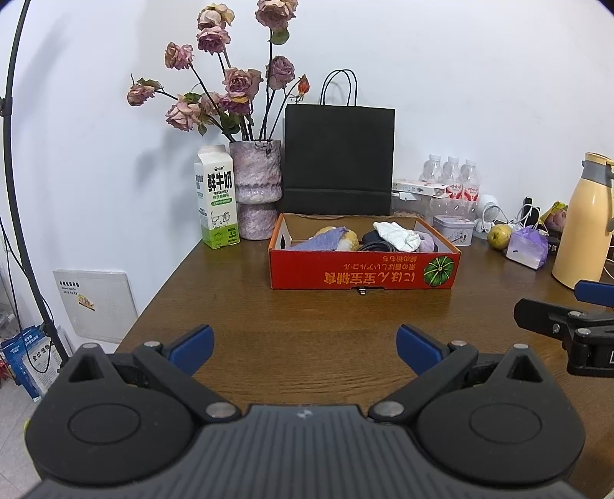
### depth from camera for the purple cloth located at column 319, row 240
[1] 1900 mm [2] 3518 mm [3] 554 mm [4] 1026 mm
[3]

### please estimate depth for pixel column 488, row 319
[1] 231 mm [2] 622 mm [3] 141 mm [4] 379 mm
[4]

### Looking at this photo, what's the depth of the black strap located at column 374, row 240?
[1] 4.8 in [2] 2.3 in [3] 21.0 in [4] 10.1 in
[3]

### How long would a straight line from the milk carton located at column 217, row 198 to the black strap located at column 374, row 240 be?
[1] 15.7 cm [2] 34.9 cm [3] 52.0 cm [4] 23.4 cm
[2]

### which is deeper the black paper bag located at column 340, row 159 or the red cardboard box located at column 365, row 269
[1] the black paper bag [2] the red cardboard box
[1]

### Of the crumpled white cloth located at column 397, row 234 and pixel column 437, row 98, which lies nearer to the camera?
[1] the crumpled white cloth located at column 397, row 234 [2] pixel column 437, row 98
[1]

